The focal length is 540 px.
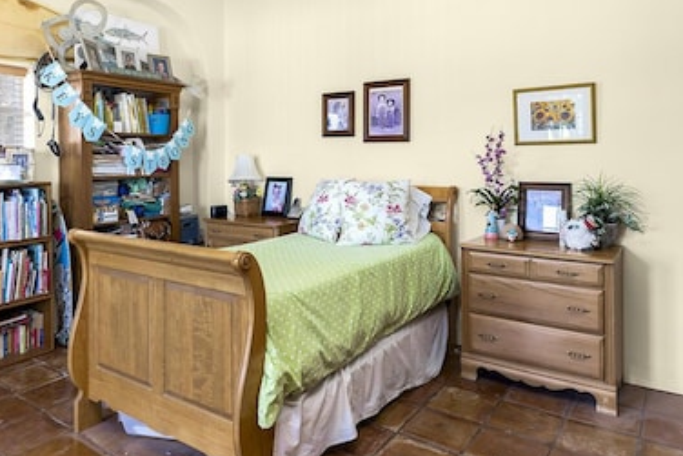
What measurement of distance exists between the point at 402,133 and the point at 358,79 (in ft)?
1.74

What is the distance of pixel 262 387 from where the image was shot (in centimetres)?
190

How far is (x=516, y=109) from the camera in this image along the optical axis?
327 cm

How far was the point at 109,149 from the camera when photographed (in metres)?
3.52

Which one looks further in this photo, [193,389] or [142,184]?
[142,184]

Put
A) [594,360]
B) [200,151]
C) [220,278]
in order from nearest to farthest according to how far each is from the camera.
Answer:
[220,278] → [594,360] → [200,151]

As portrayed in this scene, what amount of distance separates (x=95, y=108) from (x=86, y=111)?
27cm

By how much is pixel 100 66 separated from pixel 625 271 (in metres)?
3.33

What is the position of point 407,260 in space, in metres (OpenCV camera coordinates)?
(0.34, 0.16, 2.94)

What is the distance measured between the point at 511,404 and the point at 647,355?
0.83m

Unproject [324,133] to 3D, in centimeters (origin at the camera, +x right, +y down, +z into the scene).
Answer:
(-14, -70, 395)

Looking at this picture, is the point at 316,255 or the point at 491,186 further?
the point at 491,186

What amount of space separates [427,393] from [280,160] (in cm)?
205

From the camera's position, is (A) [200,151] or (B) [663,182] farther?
(A) [200,151]

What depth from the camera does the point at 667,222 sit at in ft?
9.78

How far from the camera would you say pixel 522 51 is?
3.24 meters

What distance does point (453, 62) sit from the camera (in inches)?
136

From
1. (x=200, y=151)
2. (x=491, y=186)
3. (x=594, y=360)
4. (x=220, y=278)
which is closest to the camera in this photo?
(x=220, y=278)

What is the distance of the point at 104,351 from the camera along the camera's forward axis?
7.66 ft

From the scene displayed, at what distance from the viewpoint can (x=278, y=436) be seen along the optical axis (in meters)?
2.06

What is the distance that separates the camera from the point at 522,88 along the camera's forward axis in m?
3.26

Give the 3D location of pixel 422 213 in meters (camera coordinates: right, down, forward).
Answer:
(0.49, -0.10, 3.48)

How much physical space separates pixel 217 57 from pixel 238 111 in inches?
19.9
